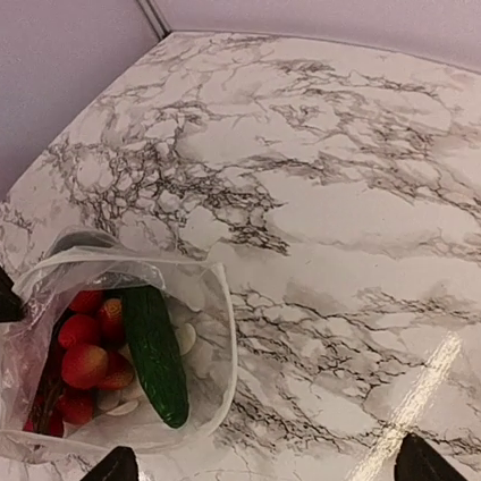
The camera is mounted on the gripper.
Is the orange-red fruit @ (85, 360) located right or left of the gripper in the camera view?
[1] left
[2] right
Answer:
1
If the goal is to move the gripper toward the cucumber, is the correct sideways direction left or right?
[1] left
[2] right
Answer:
1
